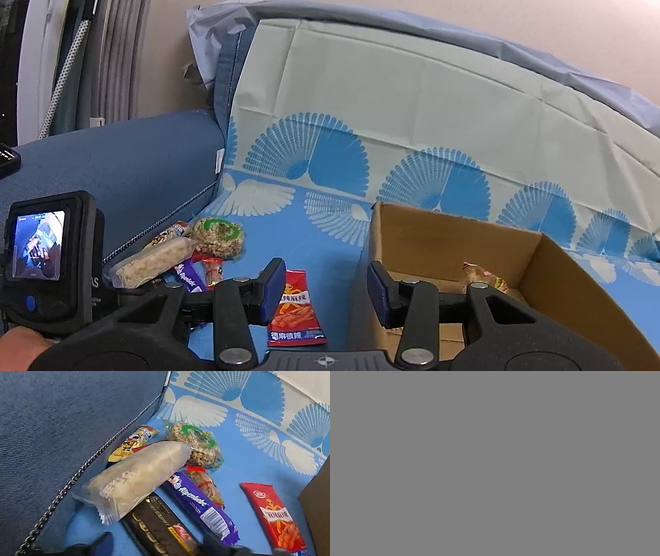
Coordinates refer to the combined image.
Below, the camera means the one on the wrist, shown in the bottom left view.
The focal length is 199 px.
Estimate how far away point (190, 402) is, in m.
0.471
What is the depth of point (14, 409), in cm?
7.4
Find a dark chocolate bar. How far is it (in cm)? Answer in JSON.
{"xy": [154, 521], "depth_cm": 17.2}
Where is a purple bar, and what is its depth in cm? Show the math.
Pixel: (197, 506)
Endpoints: (193, 520), (212, 501)
Span in pixels = √((212 - 193)² + (520 - 501)²) = 27 px
Real span ≈ 2.7 cm
Depth = focal length · real span / span in pixels = 199 · 2.7 / 27 = 19.9 cm
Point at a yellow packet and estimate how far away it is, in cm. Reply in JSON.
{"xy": [133, 442], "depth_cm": 26.3}
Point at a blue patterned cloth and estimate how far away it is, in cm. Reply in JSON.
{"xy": [218, 423], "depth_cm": 44.3}
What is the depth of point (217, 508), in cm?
19.0
